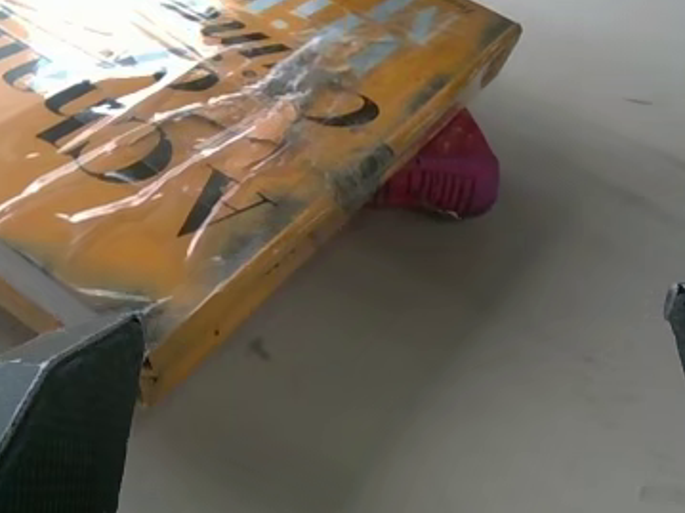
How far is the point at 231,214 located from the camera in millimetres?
192

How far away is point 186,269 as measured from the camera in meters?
0.17

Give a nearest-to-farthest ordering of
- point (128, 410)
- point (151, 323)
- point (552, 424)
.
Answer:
point (128, 410) < point (151, 323) < point (552, 424)

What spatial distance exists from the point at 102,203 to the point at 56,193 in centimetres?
1.1

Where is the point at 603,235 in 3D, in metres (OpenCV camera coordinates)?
(0.102, -0.008, 0.294)

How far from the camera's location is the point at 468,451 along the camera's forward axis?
0.680ft

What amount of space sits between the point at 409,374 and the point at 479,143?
103mm

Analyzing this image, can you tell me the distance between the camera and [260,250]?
18.5 cm

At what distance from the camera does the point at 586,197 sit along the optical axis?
1.022 feet

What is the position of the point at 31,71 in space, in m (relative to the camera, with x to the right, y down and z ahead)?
(-0.088, -0.052, 0.214)

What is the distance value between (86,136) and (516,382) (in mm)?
143

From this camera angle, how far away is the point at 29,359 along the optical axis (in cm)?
7.5

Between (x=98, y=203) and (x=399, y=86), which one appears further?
(x=399, y=86)

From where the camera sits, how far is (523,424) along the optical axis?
0.714ft

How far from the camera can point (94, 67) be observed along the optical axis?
0.22m

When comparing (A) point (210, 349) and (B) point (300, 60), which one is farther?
(B) point (300, 60)

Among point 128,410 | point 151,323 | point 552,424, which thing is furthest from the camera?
point 552,424

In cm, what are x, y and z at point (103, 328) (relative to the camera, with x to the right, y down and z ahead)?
(-2.8, 0.9, 8.8)

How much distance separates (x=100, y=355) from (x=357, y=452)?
0.13 metres

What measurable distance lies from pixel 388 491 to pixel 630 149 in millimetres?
228

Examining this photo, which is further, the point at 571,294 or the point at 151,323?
the point at 571,294

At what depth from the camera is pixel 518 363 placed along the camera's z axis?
236 millimetres

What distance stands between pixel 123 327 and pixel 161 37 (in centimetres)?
17.1
